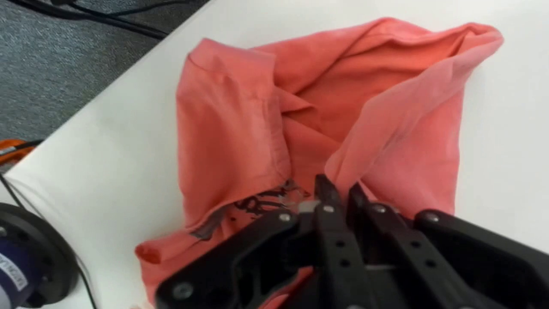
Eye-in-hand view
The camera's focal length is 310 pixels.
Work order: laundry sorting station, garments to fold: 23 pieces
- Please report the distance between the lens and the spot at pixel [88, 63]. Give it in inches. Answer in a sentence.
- Seen from the camera, the spot at pixel [88, 63] lies at a depth of 41.3 inches.
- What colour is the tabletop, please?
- White.
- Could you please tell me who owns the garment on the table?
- I'm sorry, but the photo can't show who owns it.
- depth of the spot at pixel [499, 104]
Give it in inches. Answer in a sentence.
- The camera is separated from the spot at pixel [499, 104] by 10.0 inches.
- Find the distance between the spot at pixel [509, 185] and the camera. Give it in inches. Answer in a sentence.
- The distance from the camera to the spot at pixel [509, 185] comes out to 11.1 inches.
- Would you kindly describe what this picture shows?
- A black gripper is reaching over a crumpled coral-coloured shirt with a dark print, lying on a pale table with some cables and a dark round device at the left edge.
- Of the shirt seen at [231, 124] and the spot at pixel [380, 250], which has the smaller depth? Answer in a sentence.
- Comparing how far the shirt seen at [231, 124] and the spot at pixel [380, 250] are from the camera, the nearer is the spot at pixel [380, 250].
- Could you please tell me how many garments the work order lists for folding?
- 23 pieces.
